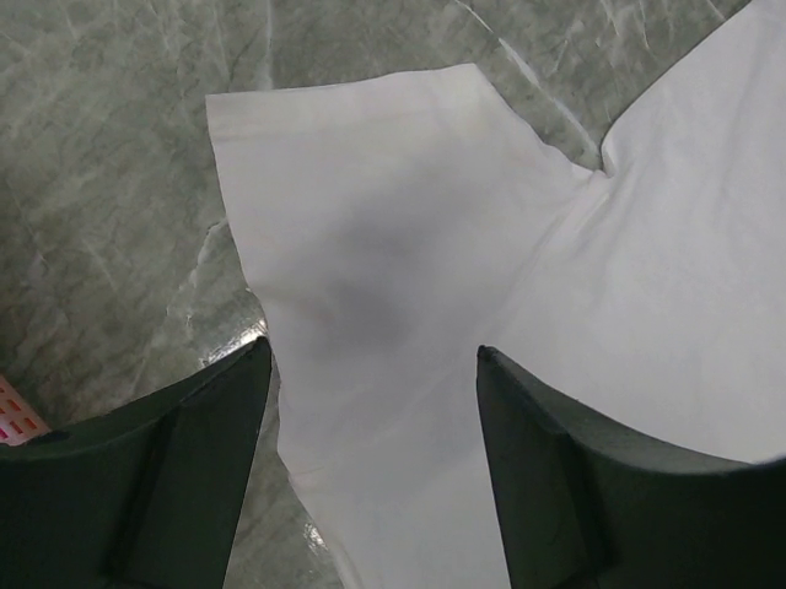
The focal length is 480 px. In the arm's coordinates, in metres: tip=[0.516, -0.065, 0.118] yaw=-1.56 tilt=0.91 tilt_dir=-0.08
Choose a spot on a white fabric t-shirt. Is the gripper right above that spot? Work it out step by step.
White fabric t-shirt: at (410, 230)
Where the gripper would land: (359, 337)
Error right in the image ≈ 0.027 m
Error up in the image ≈ 0.056 m
Image right, in the arm's axes = (cos(yaw), sin(yaw)) = (cos(-1.56), sin(-1.56)) = (0.011, -1.000)
Image up, in the arm's axes = (-sin(yaw), cos(yaw)) = (1.000, 0.011)
Move = error right * image right + error up * image up = 0.027 * (0.011, -1.000) + 0.056 * (1.000, 0.011) = (0.056, -0.026) m
Goal = tip + move = (0.516, -0.065) + (0.056, -0.026) = (0.572, -0.091) m
Length of the move = sqrt(0.056^2 + (-0.026)^2) = 0.062 m
Lined up (within 0.02 m)? 0.062 >= 0.02, so no
